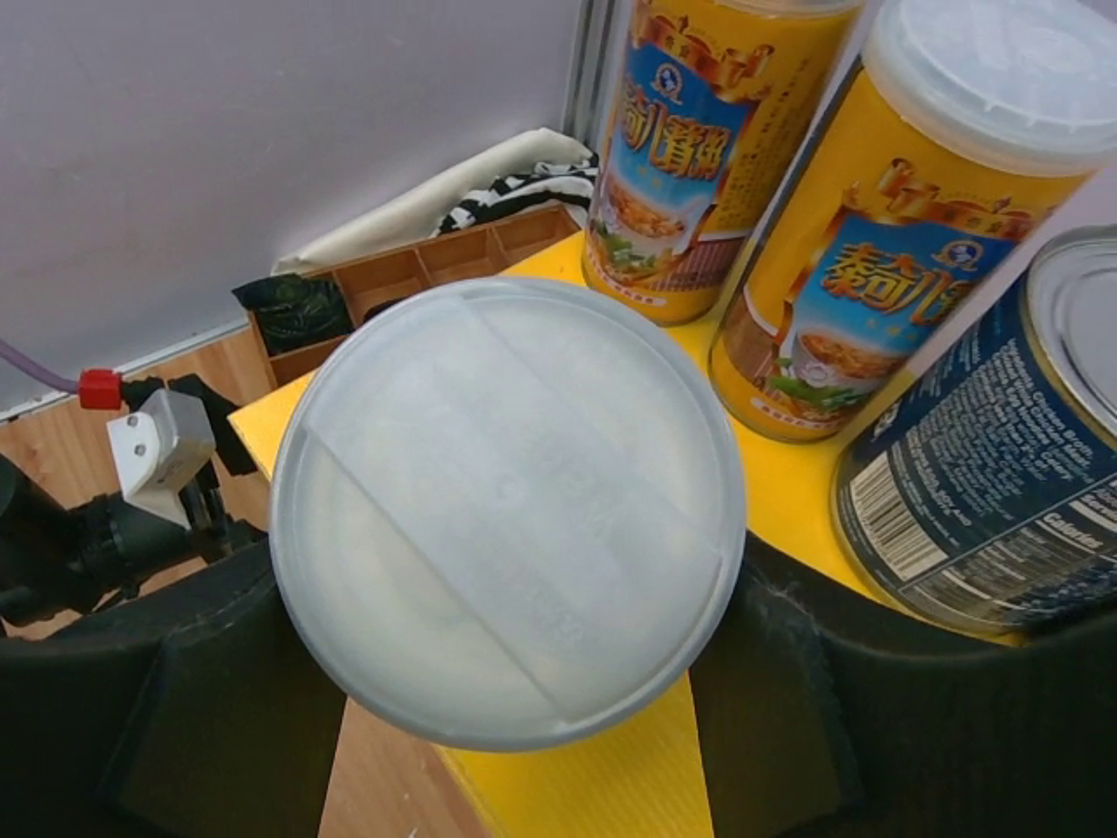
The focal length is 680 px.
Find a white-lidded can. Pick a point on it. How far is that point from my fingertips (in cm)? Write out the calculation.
Where the fingertips would meet: at (524, 503), depth ≈ 14.9 cm
White-lidded can: at (508, 507), depth ≈ 9.5 cm
Ahead = object depth - fingertip depth = 9.5 - 14.9 = -5.4 cm
Right of the fingertips ≈ 0.0 cm
Down from the fingertips ≈ -0.7 cm
Straight-line distance = √(ahead² + right² + down²) = √((-5.4)² + 0.0² + (-0.7)²) = 5.4 cm
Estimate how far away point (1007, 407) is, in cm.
16.7
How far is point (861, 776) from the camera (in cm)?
6.1
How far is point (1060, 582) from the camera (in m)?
0.18
